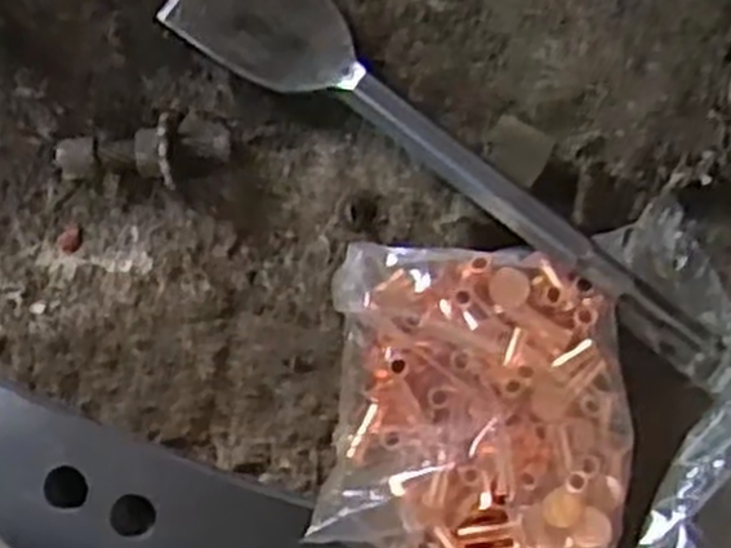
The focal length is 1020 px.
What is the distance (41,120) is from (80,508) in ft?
0.50

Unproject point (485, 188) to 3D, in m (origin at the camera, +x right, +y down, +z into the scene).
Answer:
(0.043, -0.031, 0.384)

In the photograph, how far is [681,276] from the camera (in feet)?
1.35

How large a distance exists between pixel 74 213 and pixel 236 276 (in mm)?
69

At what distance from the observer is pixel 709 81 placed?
1.368ft

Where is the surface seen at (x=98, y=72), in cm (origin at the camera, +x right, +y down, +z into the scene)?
(-10.7, -8.0, 40.3)

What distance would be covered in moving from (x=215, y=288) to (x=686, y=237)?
0.604 feet

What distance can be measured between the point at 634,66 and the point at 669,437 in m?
0.14

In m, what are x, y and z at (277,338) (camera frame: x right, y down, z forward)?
(-0.035, 0.025, 0.396)

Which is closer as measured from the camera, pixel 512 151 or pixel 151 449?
pixel 151 449

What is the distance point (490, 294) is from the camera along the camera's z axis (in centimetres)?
38.8

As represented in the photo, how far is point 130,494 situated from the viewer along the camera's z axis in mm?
353

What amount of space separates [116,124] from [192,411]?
0.12m

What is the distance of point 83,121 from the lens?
0.40m

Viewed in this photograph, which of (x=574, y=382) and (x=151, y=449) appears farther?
(x=574, y=382)

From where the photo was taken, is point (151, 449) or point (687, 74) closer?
point (151, 449)

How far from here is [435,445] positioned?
38.5 centimetres

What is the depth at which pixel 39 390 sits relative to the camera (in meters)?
0.39

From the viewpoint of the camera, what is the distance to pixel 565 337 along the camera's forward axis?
394mm

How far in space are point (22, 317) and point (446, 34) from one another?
19.9 centimetres

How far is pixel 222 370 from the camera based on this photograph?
1.292 ft
